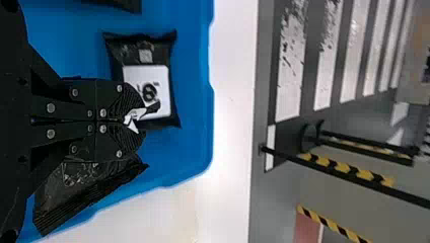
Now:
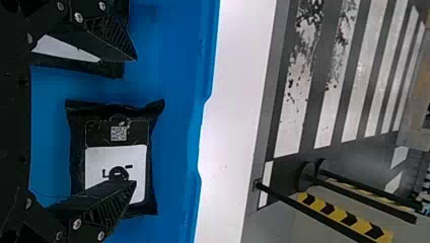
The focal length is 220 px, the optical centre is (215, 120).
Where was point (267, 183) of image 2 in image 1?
[271, 146]
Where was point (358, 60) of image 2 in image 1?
[351, 17]
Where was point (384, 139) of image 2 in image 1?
[383, 96]
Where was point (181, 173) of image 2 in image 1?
[197, 88]
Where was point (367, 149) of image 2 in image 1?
[367, 108]
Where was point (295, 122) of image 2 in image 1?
[293, 85]
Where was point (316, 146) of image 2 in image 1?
[316, 108]
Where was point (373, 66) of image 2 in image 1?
[367, 22]
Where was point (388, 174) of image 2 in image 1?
[389, 132]
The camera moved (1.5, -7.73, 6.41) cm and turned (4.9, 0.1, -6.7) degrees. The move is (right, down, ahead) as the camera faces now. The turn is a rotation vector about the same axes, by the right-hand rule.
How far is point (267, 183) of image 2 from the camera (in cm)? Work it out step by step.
In image 1: (271, 146)
Lens distortion: small
Without the rotation = (271, 146) rotated by (-4.9, -0.1, 6.7) degrees = (267, 172)
Shift in y = 172 - 183 = -11 px
Pixels from centre = 172 - 120 = 52 px
Depth = (focal length · move down - pixels from centre · move ahead) / shift = (220 · (-7.73) - 52 · 6.41) / (-11) = (-1700.6 - 333.32) / (-11) = -2033.92 / (-11) = 184.9 cm
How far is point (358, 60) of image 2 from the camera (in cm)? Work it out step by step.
In image 1: (351, 17)
Lens distortion: small
Without the rotation = (351, 17) rotated by (-4.9, -0.1, 6.7) degrees = (356, 55)
Shift in y = 55 - 60 = -5 px, too small to triangulate
Estimated depth ≈ 260.5 cm
